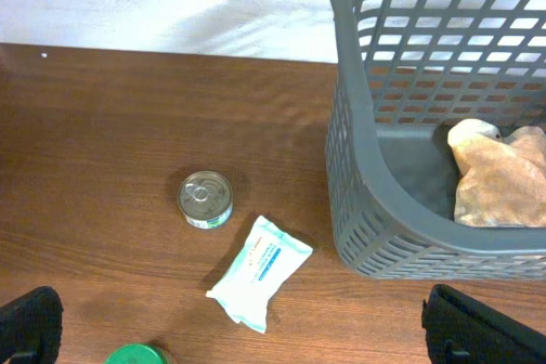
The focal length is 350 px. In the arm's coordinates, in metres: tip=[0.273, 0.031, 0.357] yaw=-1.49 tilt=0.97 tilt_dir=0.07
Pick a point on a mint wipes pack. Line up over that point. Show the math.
Mint wipes pack: at (272, 255)
Where the gripper would land: (248, 361)
Offset right in the image: about 0.029 m
Offset up in the image: about 0.121 m
Image right, in the arm's axes = (cos(yaw), sin(yaw)) = (cos(-1.49), sin(-1.49)) = (0.081, -0.997)
Image up, in the arm's axes = (-sin(yaw), cos(yaw)) = (0.997, 0.081)
Move = offset right * image right + offset up * image up = 0.029 * (0.081, -0.997) + 0.121 * (0.997, 0.081) = (0.123, -0.019) m
New position = tip + move = (0.273, 0.031) + (0.123, -0.019) = (0.396, 0.012) m
Length of the move = sqrt(0.123^2 + (-0.019)^2) = 0.124 m
Lined up already (within 0.02 m)? 0.124 >= 0.02, so no
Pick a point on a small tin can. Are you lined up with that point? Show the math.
Small tin can: at (205, 193)
Where the gripper would land: (248, 361)
Offset right in the image: about -0.063 m
Offset up in the image: about 0.206 m
Image right, in the arm's axes = (cos(yaw), sin(yaw)) = (cos(-1.49), sin(-1.49)) = (0.081, -0.997)
Image up, in the arm's axes = (-sin(yaw), cos(yaw)) = (0.997, 0.081)
Move = offset right * image right + offset up * image up = -0.063 * (0.081, -0.997) + 0.206 * (0.997, 0.081) = (0.200, 0.079) m
New position = tip + move = (0.273, 0.031) + (0.200, 0.079) = (0.473, 0.110) m
Length of the move = sqrt(0.200^2 + 0.079^2) = 0.215 m
Lined up (within 0.02 m)? 0.215 >= 0.02, so no
